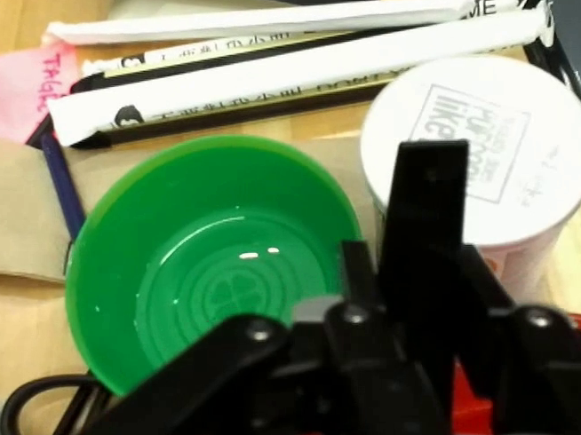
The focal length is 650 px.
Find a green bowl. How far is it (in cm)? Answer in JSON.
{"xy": [217, 227], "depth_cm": 30.8}
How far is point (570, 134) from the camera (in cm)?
22.1
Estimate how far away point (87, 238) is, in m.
0.273
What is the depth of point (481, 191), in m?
0.218
